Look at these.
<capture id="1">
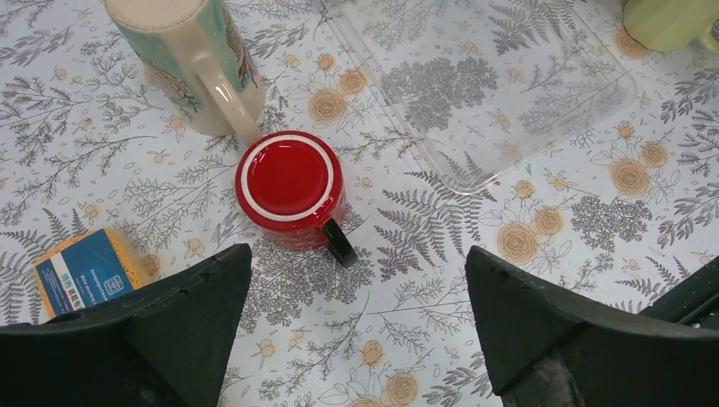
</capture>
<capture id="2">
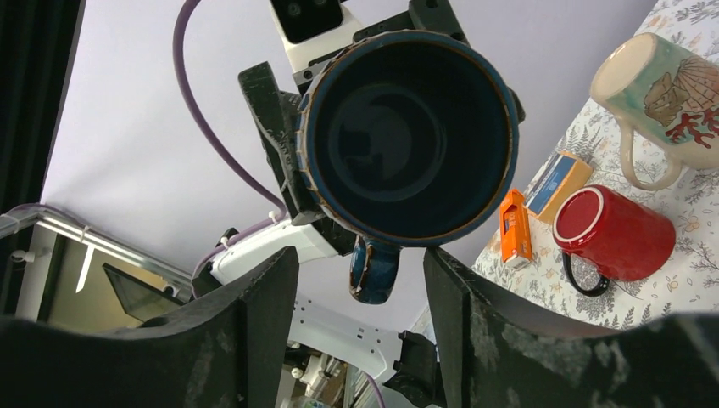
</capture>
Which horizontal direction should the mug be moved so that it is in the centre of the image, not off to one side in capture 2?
left

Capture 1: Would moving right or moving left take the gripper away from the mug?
right

